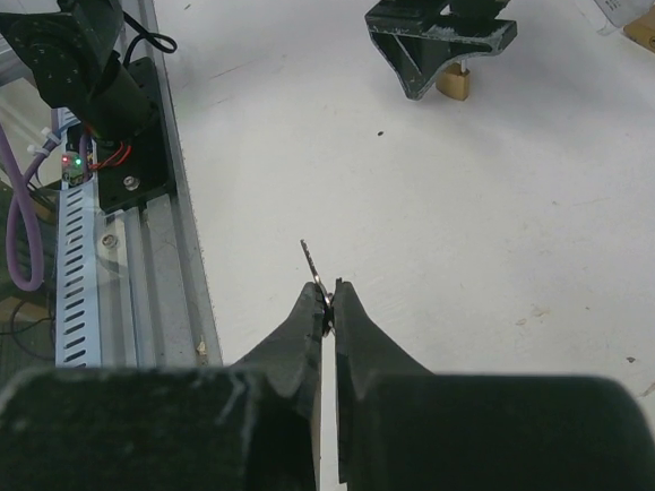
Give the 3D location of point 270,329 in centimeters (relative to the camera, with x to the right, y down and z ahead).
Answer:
(-3.9, 5.8, 30.4)

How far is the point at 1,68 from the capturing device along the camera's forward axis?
586 mm

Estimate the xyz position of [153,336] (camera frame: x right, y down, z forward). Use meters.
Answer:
(-0.128, 0.067, 0.324)

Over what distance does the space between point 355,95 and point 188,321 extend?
239 mm

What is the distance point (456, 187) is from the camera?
1.065 ft

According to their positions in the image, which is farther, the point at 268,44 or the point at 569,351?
the point at 268,44

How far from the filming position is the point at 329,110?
39.2cm

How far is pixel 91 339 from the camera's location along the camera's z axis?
0.34m

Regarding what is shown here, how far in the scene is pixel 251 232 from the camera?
34.7cm

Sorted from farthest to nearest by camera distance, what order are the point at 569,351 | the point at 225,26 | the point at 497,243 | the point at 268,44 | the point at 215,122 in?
the point at 225,26, the point at 268,44, the point at 215,122, the point at 497,243, the point at 569,351

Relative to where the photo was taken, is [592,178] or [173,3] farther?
[173,3]

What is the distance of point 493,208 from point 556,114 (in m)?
0.10

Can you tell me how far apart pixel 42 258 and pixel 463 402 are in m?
0.42

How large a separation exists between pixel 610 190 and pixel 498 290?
0.11 m

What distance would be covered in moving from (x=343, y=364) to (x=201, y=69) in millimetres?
454

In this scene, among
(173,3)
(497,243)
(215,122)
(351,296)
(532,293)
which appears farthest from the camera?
(173,3)

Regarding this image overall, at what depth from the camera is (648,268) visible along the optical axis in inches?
10.49

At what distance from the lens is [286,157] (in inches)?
14.81

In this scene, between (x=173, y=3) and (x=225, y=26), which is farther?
(x=173, y=3)

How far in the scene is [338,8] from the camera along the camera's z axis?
46.1cm

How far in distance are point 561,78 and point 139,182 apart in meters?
0.37

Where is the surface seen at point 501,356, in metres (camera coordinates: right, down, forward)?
(0.104, 0.067, 0.262)

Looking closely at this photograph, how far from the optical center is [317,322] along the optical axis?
0.11m
